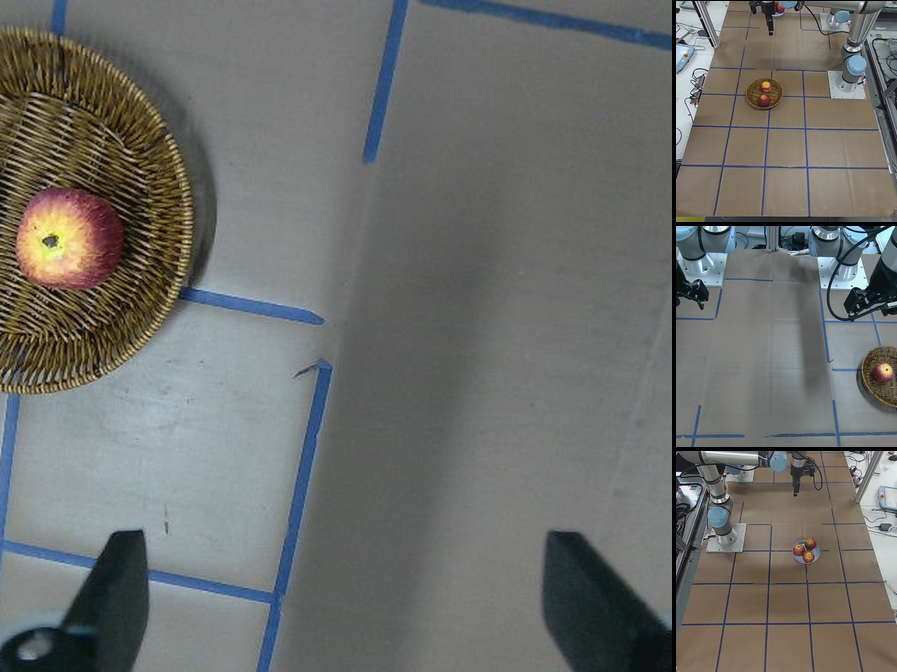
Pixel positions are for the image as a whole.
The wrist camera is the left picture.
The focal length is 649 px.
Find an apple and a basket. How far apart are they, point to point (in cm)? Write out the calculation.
Apple: at (70, 238), depth ≈ 42.0 cm
Basket: at (167, 301), depth ≈ 45.6 cm
Difference in the image plane ≈ 6.8 cm
Depth difference = 45.6 − 42.0 = 3.6 cm
Total distance = √(difference in the image plane² + depth difference²) = √(6.8² + 3.6²) = 7.7 cm
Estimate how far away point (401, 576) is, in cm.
52.7
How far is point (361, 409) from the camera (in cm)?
50.5
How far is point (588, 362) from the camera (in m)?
0.492
